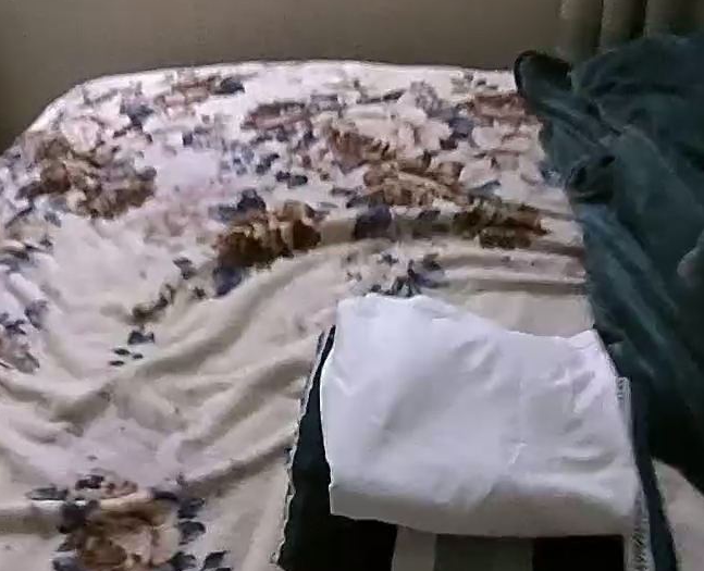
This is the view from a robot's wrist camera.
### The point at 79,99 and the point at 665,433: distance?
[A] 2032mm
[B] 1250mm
B

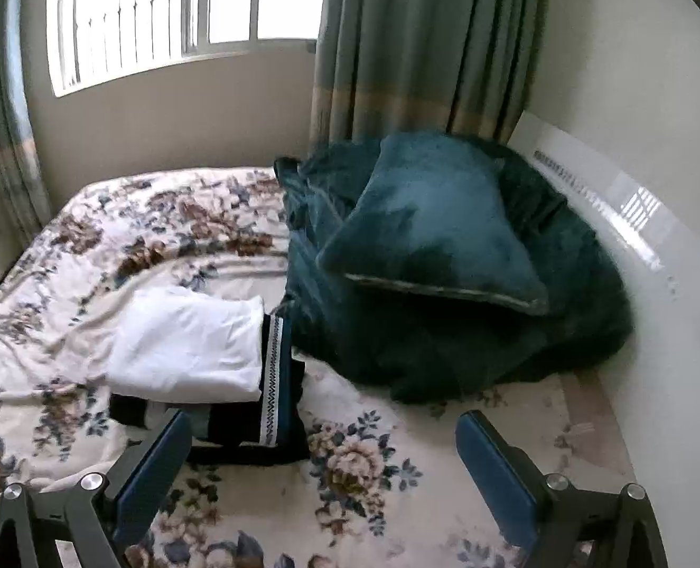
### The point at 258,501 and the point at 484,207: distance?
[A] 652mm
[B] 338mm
A

